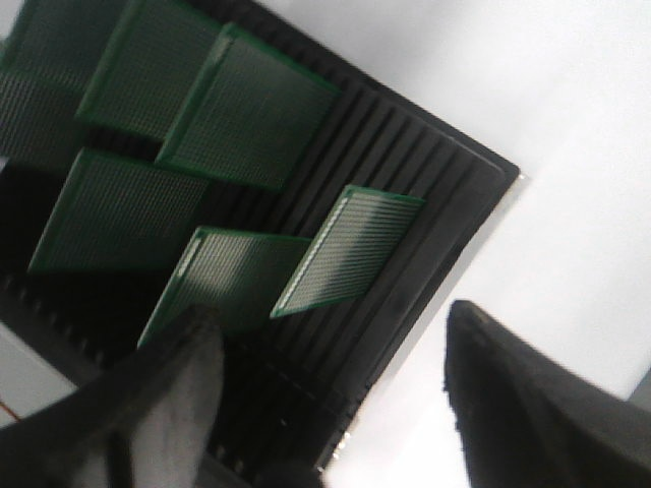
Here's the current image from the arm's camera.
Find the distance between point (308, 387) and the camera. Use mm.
271 millimetres
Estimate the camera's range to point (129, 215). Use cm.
25.1 centimetres
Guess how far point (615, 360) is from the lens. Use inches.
10.1 inches
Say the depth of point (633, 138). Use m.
0.251 metres
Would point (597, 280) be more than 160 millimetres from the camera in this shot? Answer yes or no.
Yes
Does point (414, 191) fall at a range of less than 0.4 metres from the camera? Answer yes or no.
Yes
